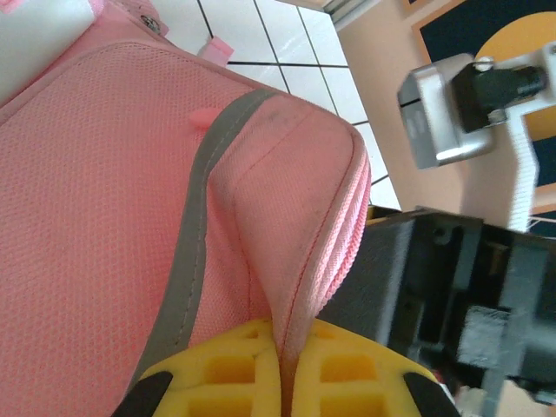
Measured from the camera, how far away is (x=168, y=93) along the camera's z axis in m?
0.162

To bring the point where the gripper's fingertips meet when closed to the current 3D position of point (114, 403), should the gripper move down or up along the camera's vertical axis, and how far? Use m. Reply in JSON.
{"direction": "down", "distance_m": 0.033}

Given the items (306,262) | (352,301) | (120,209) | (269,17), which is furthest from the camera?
(269,17)

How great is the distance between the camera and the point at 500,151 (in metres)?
0.132

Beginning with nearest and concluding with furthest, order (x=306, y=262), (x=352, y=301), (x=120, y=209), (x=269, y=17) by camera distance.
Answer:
(x=306, y=262) < (x=352, y=301) < (x=120, y=209) < (x=269, y=17)

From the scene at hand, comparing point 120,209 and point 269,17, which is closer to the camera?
point 120,209

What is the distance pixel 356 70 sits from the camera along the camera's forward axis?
649mm

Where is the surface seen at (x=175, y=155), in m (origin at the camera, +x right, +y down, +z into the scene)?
(-0.045, -0.025, 0.154)

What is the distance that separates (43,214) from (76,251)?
20mm

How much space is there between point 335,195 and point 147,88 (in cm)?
11.6

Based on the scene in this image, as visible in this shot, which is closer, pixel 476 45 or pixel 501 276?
pixel 501 276

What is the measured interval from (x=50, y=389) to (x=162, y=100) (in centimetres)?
12.4

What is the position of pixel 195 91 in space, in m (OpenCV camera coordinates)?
(-0.039, -0.056, 0.163)

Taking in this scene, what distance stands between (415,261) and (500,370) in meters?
0.040

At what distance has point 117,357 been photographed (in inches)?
4.83

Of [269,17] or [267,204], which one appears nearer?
[267,204]

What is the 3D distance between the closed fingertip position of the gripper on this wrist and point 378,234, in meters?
0.042

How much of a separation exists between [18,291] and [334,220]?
0.387 ft

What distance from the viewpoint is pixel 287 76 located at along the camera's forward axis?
46.1 centimetres

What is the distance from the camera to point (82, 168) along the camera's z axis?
14.2 cm

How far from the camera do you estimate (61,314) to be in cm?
12.5

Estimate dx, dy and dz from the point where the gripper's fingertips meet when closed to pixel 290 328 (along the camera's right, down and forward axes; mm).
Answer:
(2, -8, -18)

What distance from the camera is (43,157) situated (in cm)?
14.0

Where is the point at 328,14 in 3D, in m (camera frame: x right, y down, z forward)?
(0.095, -0.356, 0.619)

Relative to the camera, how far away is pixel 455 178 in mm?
600

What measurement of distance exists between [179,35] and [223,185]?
0.944 ft

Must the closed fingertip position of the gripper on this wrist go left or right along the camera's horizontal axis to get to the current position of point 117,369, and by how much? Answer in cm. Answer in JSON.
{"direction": "left", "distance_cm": 5.8}
